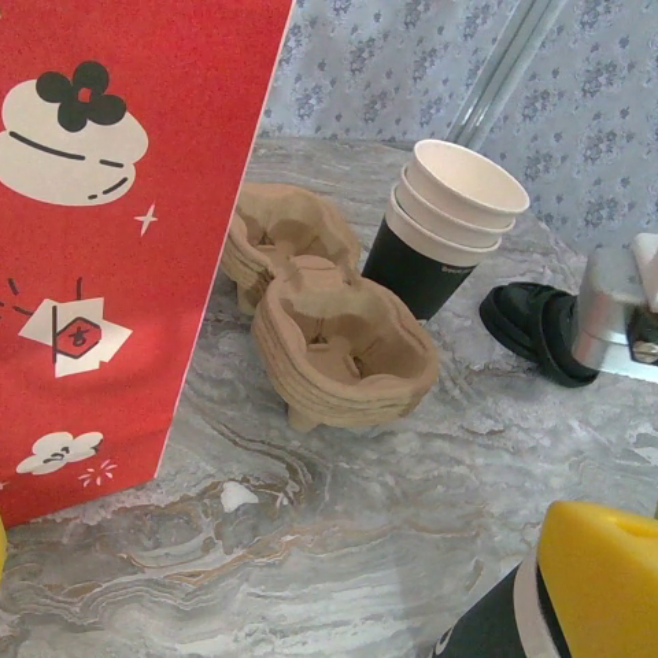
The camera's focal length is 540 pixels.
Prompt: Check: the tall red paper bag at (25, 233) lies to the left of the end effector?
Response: yes

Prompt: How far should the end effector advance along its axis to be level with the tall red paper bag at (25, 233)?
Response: about 8.0 cm

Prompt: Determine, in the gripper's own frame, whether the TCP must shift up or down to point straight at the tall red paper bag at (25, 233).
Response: up

